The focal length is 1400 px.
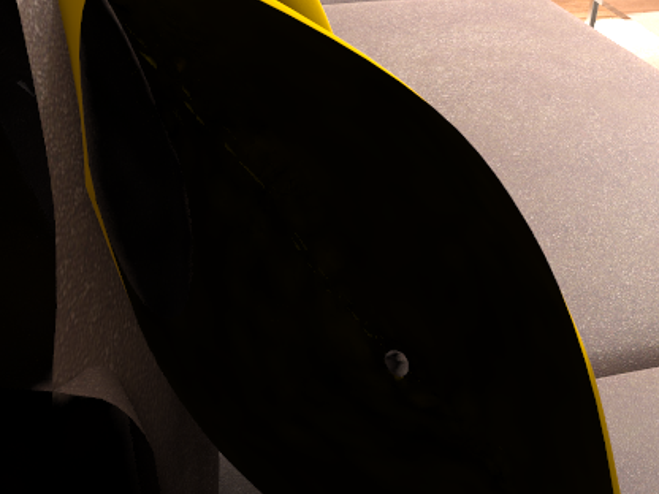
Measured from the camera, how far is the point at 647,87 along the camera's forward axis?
6.24 feet

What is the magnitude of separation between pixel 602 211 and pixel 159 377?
739 mm

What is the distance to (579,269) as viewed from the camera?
145cm

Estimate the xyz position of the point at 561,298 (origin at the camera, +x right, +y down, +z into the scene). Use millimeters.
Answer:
(150, 34, 915)

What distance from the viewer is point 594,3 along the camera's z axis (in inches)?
125

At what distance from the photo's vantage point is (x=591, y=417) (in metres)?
0.96

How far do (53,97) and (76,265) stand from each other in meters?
0.11

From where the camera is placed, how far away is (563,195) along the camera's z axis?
1573mm

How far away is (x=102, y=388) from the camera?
87 centimetres

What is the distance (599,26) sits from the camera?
380cm

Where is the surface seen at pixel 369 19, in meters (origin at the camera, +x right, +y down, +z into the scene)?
(0.06, -0.32, 2.06)

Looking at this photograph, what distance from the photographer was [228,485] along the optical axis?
44.4 inches

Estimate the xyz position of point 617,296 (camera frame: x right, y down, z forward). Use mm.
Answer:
(288, 51, 1416)

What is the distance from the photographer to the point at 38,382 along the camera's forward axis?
2.84 feet
